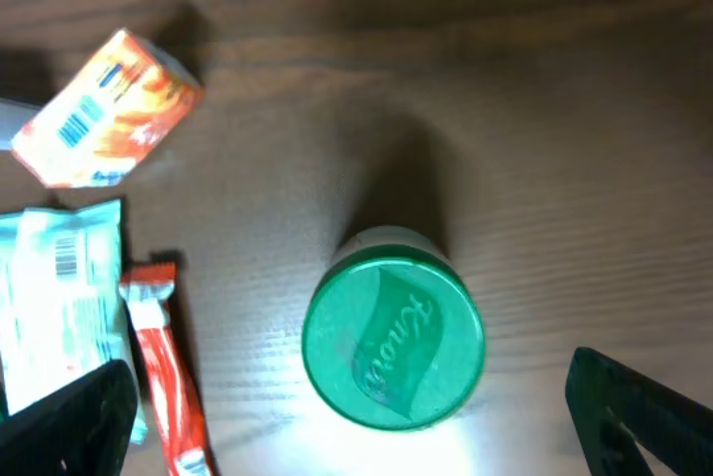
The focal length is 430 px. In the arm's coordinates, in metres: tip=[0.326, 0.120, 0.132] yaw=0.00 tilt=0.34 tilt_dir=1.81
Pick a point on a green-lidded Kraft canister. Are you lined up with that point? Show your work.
Green-lidded Kraft canister: pixel (394, 347)
Going straight down, the gripper lands at: (355, 321)
Offset right in the picture ~ 0.014 m
Offset up in the picture ~ -0.009 m
Picture right, in the arm's axes = (cos(yaw), sin(yaw)) = (cos(0.00), sin(0.00)) = (1.000, 0.000)
Picture up, in the arm's axes = (-sin(yaw), cos(yaw)) = (0.000, 1.000)
Move = offset right * picture right + offset up * picture up = 0.014 * (1.000, 0.000) + (-0.009) * (0.000, 1.000) = (0.014, -0.009) m
New position = tip + move = (0.326, 0.120) + (0.014, -0.009) = (0.340, 0.111) m
Distance to move = sqrt(0.014**2 + (-0.009)**2) = 0.017 m
Lined up (within 0.02 m)? 0.017 < 0.02, so yes
